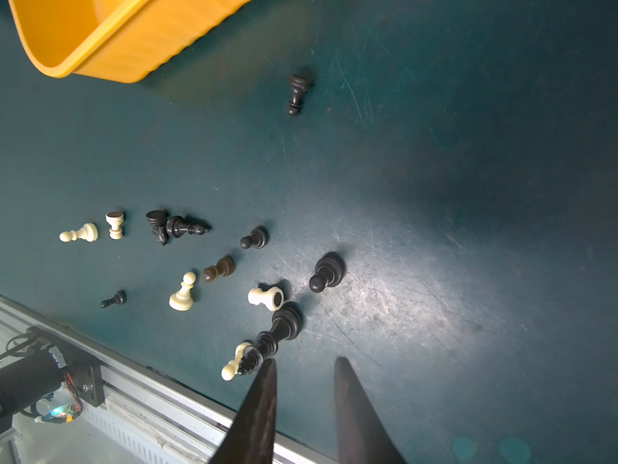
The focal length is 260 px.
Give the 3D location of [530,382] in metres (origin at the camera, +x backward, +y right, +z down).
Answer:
(-0.161, 0.130, 0.083)

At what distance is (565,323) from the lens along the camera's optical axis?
0.150 metres

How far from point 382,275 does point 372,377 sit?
7.6cm

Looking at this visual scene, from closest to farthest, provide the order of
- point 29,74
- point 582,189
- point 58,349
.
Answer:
1. point 582,189
2. point 29,74
3. point 58,349

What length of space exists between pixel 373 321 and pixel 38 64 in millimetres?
309

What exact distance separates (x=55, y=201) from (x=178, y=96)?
0.269 m

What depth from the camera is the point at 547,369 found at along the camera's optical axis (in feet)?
0.514

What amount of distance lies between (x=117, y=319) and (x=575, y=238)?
0.443 metres

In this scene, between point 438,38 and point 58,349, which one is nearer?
point 438,38

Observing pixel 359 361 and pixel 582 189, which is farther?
pixel 359 361

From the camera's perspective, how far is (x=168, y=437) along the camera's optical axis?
0.315 m

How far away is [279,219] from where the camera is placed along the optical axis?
20.9cm

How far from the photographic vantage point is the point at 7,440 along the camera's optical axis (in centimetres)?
55.5

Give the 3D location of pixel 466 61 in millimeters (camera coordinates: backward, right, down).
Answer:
(-147, 87, -89)

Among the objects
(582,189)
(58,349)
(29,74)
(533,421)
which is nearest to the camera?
(582,189)

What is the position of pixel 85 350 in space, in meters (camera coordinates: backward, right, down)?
(-0.364, -0.324, 0.160)

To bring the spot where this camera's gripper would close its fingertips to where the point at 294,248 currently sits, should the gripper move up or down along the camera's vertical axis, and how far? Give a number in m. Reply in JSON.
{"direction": "up", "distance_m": 0.037}

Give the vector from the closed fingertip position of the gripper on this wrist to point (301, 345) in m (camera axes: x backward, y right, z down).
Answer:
(-0.125, -0.002, 0.039)

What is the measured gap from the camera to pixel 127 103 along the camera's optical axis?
0.846 ft

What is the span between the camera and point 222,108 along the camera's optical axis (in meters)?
0.214

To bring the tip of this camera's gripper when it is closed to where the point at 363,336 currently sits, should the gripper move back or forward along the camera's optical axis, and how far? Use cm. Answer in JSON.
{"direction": "forward", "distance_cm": 10.2}

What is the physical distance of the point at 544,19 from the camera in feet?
0.436

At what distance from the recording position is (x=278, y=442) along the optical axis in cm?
24.7

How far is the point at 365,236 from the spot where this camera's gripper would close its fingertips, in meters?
0.109

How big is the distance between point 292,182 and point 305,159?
0.78 inches

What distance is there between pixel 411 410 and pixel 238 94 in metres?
0.258
